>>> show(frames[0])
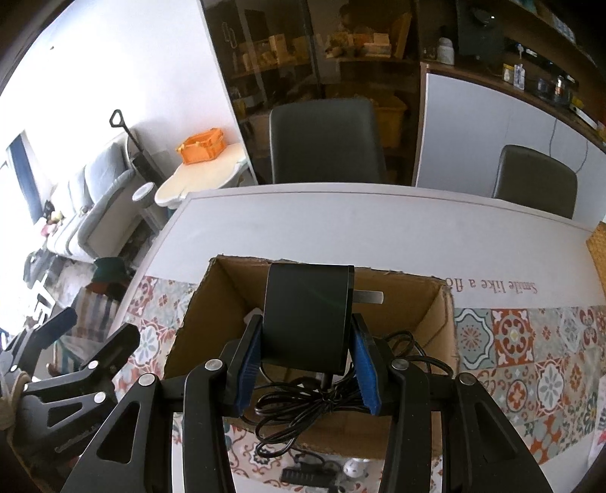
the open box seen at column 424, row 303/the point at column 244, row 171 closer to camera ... the open box seen at column 424, row 303
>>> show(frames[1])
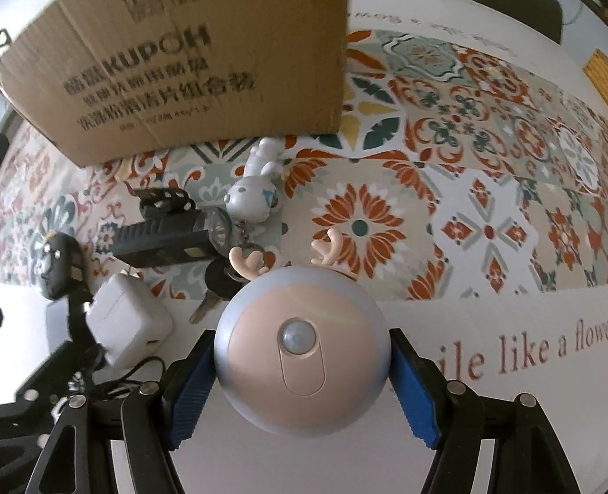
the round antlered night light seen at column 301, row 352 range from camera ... 3.4 in
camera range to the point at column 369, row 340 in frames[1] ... 3.5 in
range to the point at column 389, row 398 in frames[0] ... 2.5 in
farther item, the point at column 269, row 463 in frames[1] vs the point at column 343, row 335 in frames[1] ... the point at column 269, row 463 in frames[1]
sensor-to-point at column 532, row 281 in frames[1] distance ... 5.4 in
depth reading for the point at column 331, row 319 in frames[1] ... 3.6 in
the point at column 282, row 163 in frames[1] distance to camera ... 6.8 in
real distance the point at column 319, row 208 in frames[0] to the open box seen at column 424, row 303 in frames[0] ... 12.9 in
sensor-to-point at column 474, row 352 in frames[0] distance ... 10.1 in
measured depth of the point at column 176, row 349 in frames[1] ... 5.5 in
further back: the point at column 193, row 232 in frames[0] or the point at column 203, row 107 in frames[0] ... the point at column 203, row 107 in frames[0]
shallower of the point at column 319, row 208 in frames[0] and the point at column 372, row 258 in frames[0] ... the point at column 372, row 258 in frames[0]
